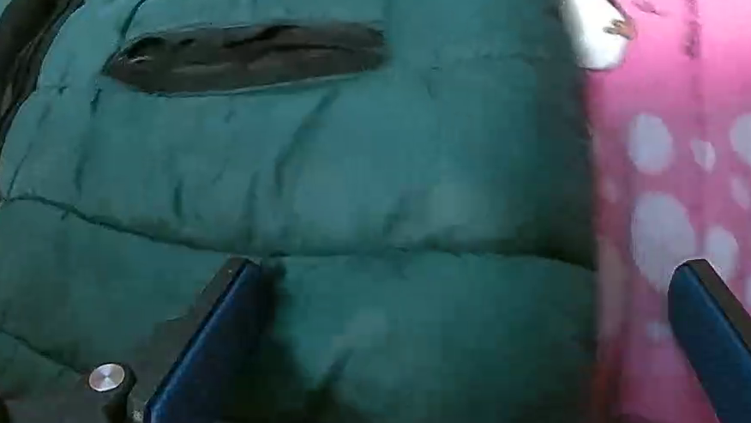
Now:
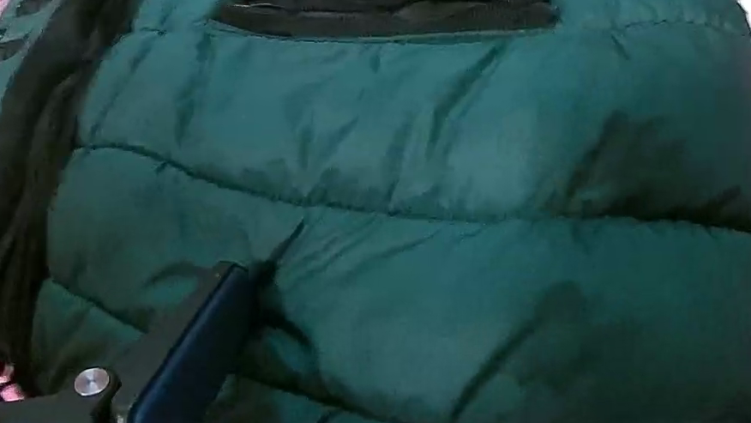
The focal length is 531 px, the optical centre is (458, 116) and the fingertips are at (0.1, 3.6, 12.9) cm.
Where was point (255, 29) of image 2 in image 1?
[136, 85]
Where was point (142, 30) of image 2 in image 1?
[46, 87]
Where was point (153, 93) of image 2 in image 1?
[57, 148]
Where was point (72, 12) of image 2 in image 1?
out of view
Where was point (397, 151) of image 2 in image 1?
[250, 196]
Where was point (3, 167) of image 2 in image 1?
out of view
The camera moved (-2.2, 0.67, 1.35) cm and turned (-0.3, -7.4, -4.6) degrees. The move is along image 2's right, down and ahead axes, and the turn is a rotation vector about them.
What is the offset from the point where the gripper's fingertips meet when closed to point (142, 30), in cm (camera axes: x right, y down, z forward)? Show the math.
In image 1: (46, 87)
Lens distortion: significant, but it mostly cancels in the depth
Corrected for the turn = (46, 87) rotated by (0.3, 7.4, 4.6) degrees = (149, 59)
Parallax in y = 59 - 30 = 29 px
Pixels from centre = 59 - 116 = -57 px
Depth = (focal length × move down - pixels from centre × move ahead) / parallax = (531 × 0.67 - (-57) × 1.35) / 29 = (355.77 - (-76.95)) / 29 = 432.72 / 29 = 14.9 cm
Right of the camera ≈ -10.3 cm
Down from the camera ≈ -2.8 cm
From the fingertips = (right, down, depth) - fingertips = (-10.3, -2.8, 14.9) - (0.1, 3.6, 12.9) = (-10.4, -6.4, 2.0) cm
Between the fingers? no
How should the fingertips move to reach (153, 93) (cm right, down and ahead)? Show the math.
In image 1: (57, 148)
Lens distortion: too large to triangulate
Estimated depth ≈ 13.5 cm
Right of the camera ≈ -8.8 cm
Down from the camera ≈ -0.7 cm
From the fingertips = (right, down, depth) - fingertips = (-8.8, -0.7, 13.5) - (0.1, 3.6, 12.9) = (-8.9, -4.3, 0.6) cm
Between the fingers? no
